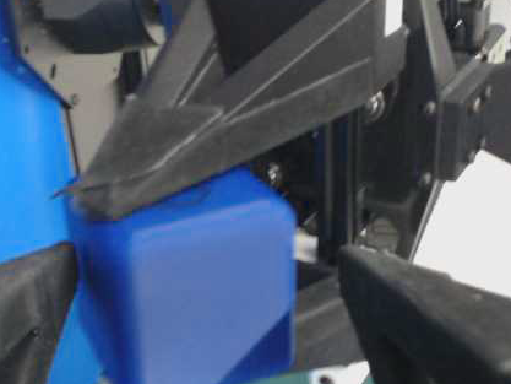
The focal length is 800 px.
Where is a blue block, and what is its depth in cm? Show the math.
Pixel: (190, 276)
Opposite edges: (100, 322), (293, 260)
Span in the image = √((293 - 100)² + (322 - 260)²) = 203 px
Actual span ≈ 4.0 cm
Depth = focal length · actual span / span in the image = 800 · 4.0 / 203 = 15.8 cm
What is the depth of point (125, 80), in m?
0.737
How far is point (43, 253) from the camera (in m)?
0.140
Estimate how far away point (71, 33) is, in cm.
58.9
